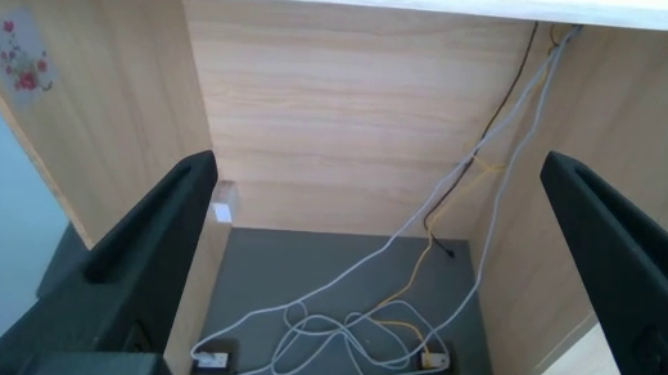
[request] How much distance lies between the point at (531,49) and the point at (299,165), point to point?
a. 62.3 cm
b. 131.2 cm
c. 190.3 cm
d. 90.4 cm
[reply] a
[request] am i right that the point at (85,112) is further from camera than the point at (299,165)
a. No
b. Yes
[reply] a
[request] Need depth of the point at (531,49) from the camera.
a. 27.5 cm
b. 89.4 cm
c. 49.6 cm
[reply] b
[request] is the point at (16,215) behind the point at (180,328) depth-wise
a. Yes
b. No
[reply] a
[request] Is the separation between the point at (234,89) and the camera under 250 cm?
a. No
b. Yes
[reply] b
[request] How long would a straight line from the point at (418,81) to the point at (234,89) be?
a. 276.0 cm
b. 78.7 cm
c. 42.1 cm
d. 147.4 cm
[reply] c
[request] Calculate the distance from the point at (85,112) to the point at (180,328).
a. 88.1 cm
b. 128.0 cm
c. 185.9 cm
d. 60.7 cm
[reply] d
[request] Distance of the point at (418,81) from the lens?
a. 151.2 cm
b. 62.5 cm
c. 97.2 cm
d. 235.1 cm
[reply] c
